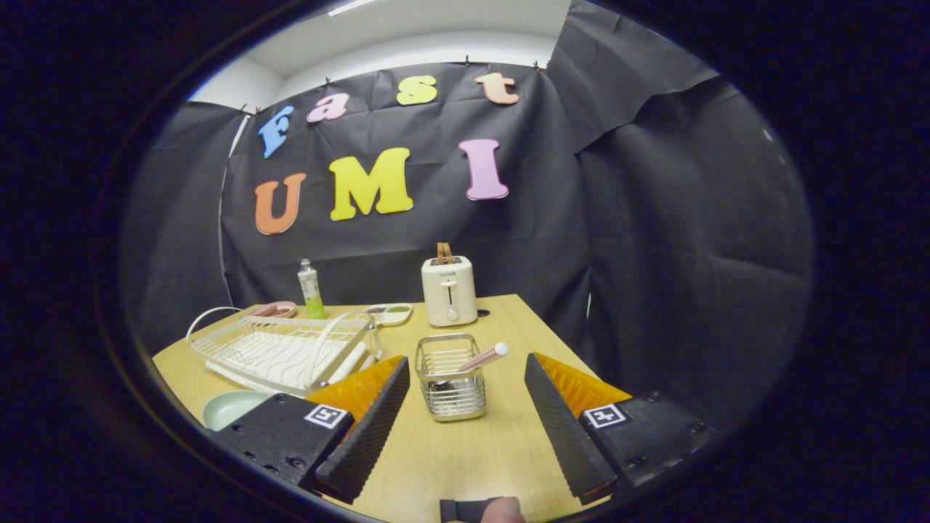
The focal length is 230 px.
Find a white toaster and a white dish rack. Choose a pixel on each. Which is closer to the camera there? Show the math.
White toaster: at (449, 290), depth ≈ 52.2 cm
White dish rack: at (283, 352), depth ≈ 31.6 cm
Compare the depths: 31.6 < 52.2
Closer to the camera: white dish rack
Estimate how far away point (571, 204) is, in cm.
78.8
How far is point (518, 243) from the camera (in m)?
0.818
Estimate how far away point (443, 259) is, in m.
0.583
